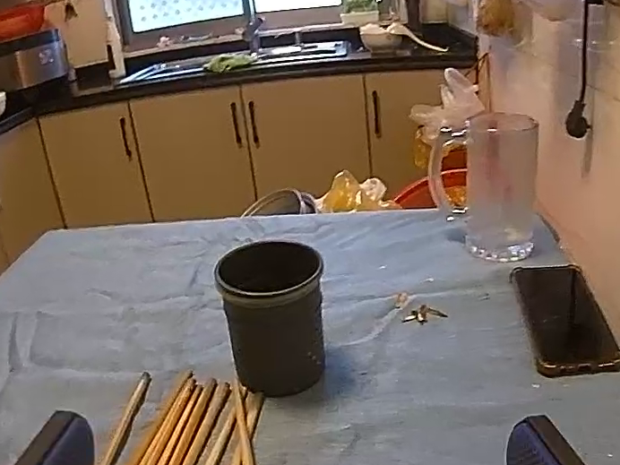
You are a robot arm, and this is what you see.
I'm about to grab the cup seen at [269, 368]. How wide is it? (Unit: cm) Roughly 7.1 centimetres
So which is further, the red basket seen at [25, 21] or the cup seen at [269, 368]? The red basket
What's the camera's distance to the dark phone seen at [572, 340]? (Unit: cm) Roughly 43.6 centimetres
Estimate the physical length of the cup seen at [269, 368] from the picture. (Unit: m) Roughly 0.125 metres
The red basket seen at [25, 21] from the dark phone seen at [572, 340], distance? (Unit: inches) Roughly 85.3 inches
